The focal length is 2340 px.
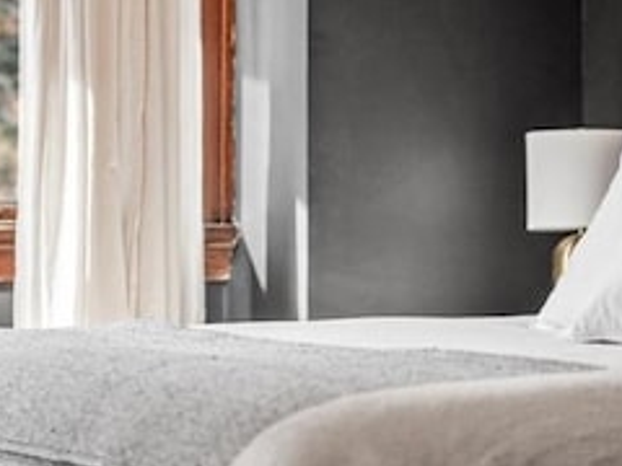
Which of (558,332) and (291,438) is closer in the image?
(291,438)

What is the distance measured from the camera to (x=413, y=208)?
521 cm

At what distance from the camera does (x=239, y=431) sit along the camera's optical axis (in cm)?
262

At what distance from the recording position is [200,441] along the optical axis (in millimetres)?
2638

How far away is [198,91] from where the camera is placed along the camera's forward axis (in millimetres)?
5177

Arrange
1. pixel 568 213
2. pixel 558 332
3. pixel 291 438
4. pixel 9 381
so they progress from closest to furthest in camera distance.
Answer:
pixel 291 438
pixel 9 381
pixel 558 332
pixel 568 213

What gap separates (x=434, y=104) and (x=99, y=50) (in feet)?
2.50

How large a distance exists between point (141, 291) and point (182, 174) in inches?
10.8

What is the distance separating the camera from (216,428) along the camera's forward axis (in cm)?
265

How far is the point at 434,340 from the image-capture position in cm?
373

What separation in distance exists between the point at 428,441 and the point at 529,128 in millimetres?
2796

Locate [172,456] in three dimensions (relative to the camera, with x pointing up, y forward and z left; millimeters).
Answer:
(-253, 2646, 157)

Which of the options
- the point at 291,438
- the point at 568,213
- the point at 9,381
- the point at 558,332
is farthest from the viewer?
the point at 568,213

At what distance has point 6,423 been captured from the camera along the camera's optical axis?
3.00 metres

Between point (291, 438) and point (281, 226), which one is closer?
point (291, 438)

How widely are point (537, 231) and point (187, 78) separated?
84 cm

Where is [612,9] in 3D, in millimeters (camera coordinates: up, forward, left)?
(509, 5302, -686)

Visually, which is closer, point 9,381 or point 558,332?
point 9,381

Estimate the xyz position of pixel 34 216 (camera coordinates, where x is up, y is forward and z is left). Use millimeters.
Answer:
(36, 5047, 595)

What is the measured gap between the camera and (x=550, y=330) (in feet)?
13.1

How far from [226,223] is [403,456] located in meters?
2.85

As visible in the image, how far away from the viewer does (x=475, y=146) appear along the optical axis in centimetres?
528

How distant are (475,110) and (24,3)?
1.04 metres
